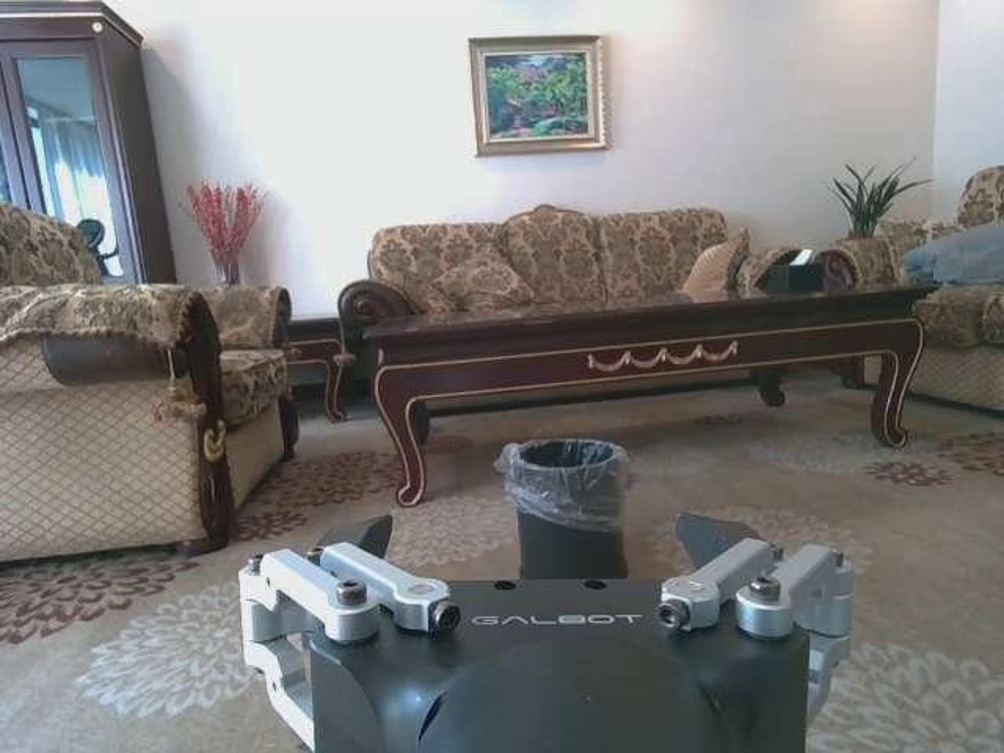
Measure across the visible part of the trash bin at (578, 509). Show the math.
Real size ≈ 20.1 cm
Opposite edges: (516, 509), (622, 509)
Size in pixels = 622 - 516 = 106 px
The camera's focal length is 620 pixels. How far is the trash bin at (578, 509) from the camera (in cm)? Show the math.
Distance from the camera = focal length * real size / size in pixels = 620 * 20.1 / 106 = 117.6 cm
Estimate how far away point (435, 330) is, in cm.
168.3
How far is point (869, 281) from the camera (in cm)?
259.5
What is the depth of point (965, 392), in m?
2.24
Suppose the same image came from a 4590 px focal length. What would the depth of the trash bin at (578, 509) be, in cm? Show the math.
Distance from the camera = focal length * real size / size in pixels = 4590 * 20.1 / 106 = 870.4 cm
